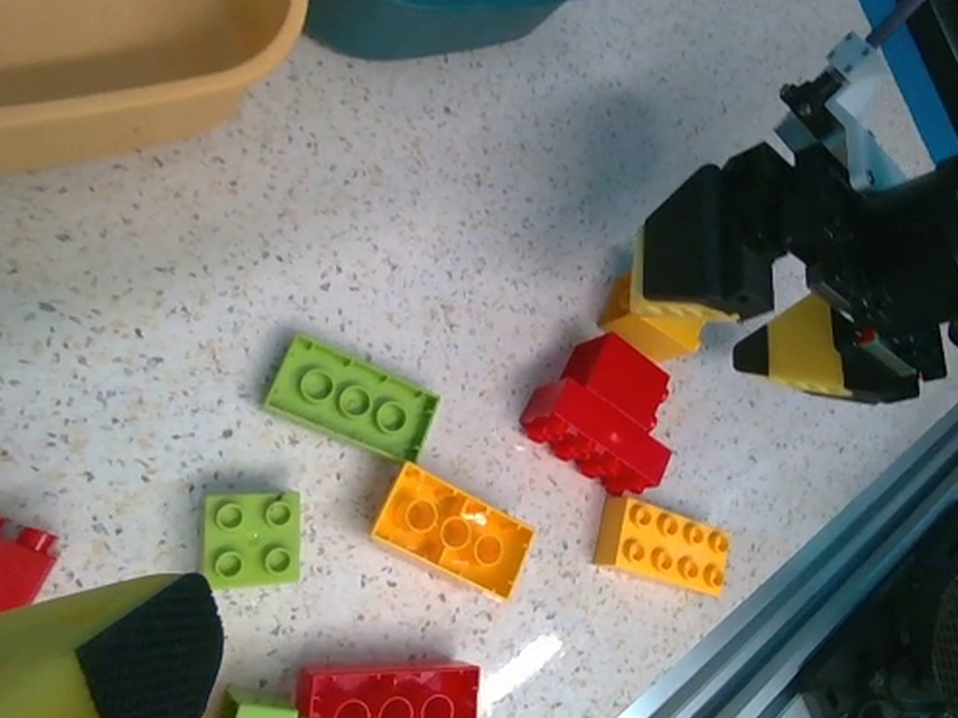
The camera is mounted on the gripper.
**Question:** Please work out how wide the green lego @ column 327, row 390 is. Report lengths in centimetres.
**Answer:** 3.1 centimetres.

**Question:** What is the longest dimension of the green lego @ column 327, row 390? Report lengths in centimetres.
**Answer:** 6.3 centimetres.

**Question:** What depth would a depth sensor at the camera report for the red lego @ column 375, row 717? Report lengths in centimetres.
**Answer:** 26.7 centimetres.

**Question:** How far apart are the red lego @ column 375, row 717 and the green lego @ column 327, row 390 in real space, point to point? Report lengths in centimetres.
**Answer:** 12.1 centimetres.

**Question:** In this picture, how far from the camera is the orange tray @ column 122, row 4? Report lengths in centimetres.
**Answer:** 29.2 centimetres.

